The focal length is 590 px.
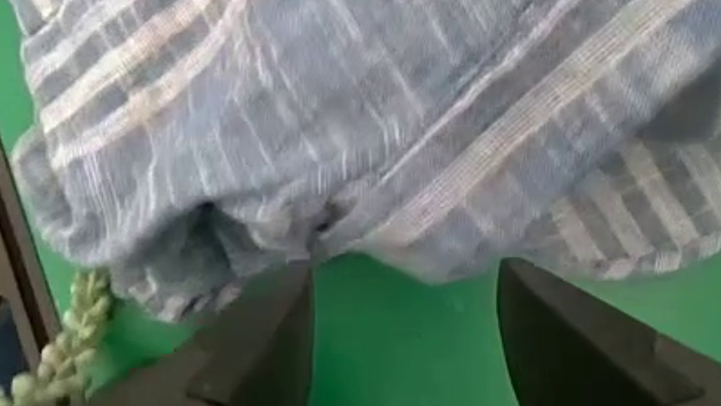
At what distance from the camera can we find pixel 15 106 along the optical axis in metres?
0.26

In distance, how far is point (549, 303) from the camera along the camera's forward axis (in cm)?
8.6

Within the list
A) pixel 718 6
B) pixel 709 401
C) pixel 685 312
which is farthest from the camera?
pixel 685 312

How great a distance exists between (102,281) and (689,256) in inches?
9.13

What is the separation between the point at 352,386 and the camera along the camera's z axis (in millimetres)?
236

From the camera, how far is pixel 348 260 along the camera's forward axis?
0.24 m

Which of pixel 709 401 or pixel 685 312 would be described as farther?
pixel 685 312

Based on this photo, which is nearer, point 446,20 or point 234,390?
point 234,390

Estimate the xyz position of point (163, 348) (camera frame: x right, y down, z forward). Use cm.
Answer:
(-8.1, 6.0, 24.1)

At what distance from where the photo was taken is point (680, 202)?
0.21 metres

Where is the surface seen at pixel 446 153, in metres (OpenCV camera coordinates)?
(0.020, -0.012, 0.139)

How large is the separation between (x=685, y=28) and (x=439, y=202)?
0.220 ft

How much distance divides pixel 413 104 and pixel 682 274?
0.15 metres

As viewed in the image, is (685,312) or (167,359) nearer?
(167,359)

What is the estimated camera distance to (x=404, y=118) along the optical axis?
0.14 meters

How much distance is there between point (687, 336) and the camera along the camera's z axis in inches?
8.79

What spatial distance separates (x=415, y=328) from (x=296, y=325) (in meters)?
0.16

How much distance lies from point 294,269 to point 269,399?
30mm

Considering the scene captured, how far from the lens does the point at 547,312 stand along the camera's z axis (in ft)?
0.28

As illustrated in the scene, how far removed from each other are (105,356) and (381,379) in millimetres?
114

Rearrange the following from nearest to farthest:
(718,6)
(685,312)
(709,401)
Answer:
(709,401) < (718,6) < (685,312)

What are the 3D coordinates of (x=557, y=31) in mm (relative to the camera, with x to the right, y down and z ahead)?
(45, -39, 134)

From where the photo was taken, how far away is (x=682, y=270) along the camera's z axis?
0.23 metres
